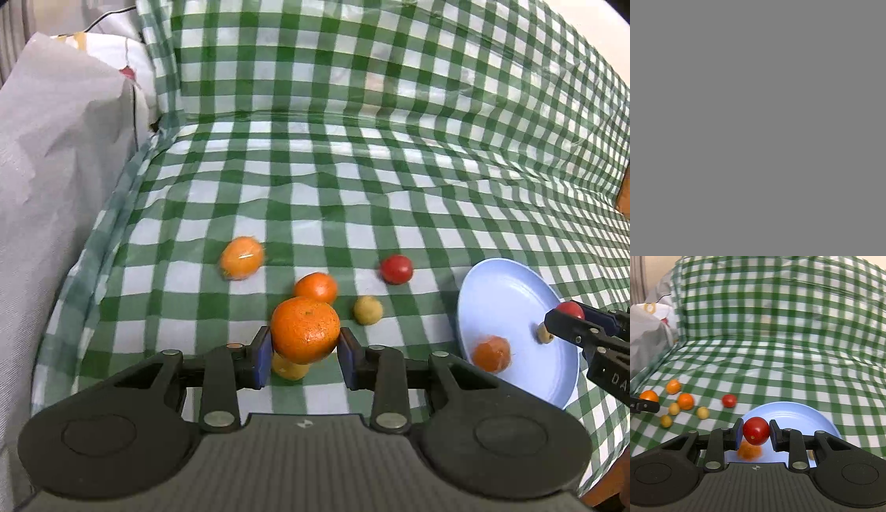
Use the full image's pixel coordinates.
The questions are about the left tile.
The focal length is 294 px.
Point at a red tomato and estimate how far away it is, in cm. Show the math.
Pixel: (397, 269)
Edges: (396, 254), (396, 284)
Apparent size = 284 - 254 = 30 px
True size ≈ 3.1 cm
Depth = focal length * true size / apparent size = 294 * 3.1 / 30 = 30.4 cm
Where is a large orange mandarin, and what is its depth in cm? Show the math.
Pixel: (305, 329)
Edges: (294, 363), (313, 299)
Apparent size = sqrt((313 - 294)^2 + (363 - 299)^2) = 67 px
True size ≈ 3.4 cm
Depth = focal length * true size / apparent size = 294 * 3.4 / 67 = 14.9 cm
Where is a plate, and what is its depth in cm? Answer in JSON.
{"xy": [507, 291], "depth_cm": 30.0}
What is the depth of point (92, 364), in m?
0.188
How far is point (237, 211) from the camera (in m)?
0.315
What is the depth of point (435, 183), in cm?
41.3
